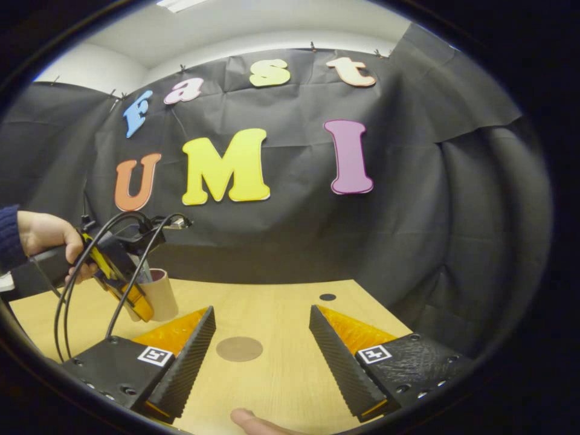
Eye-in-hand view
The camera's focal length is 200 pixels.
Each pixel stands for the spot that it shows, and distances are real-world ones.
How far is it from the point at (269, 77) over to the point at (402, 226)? It's about 0.941 meters.
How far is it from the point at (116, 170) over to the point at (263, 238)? It's about 0.933 meters.
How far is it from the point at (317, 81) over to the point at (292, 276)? It's about 0.972 meters.
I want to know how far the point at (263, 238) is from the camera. The depth is 0.680 meters.
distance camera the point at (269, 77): Roughly 0.702 meters.
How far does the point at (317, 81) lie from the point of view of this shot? It's about 0.680 meters away.
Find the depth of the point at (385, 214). Close to 0.644 meters.
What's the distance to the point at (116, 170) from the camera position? The camera is 0.716 meters from the point at (116, 170).
